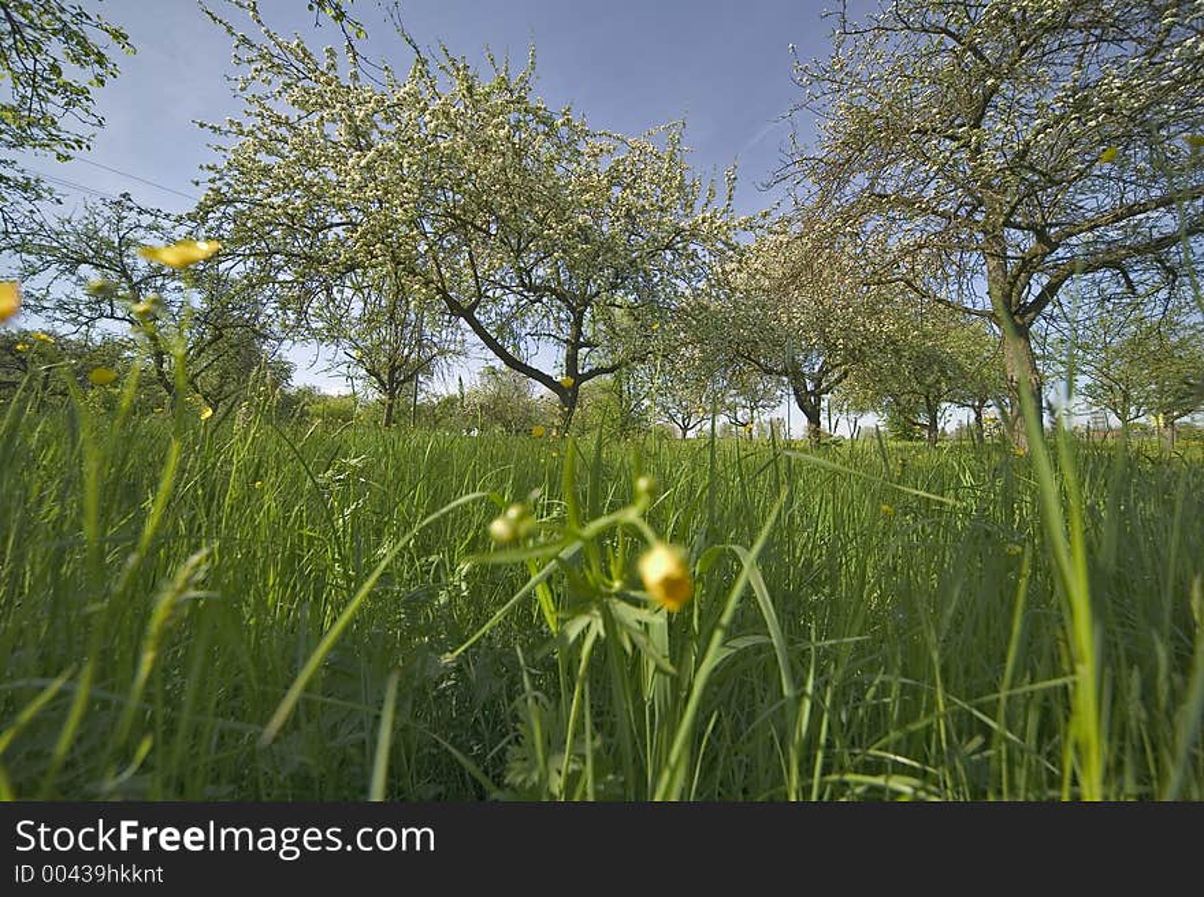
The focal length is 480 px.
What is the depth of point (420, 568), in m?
0.19
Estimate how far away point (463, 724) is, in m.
0.16
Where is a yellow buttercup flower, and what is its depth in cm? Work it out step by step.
Pixel: (181, 252)
Edges: (140, 255), (220, 248)
Size in pixels = √((220 - 140)² + (255 - 248)²) = 80 px
Real size ≈ 2.4 cm
Depth = focal length · real size / size in pixels = 480 · 2.4 / 80 = 14.4 cm
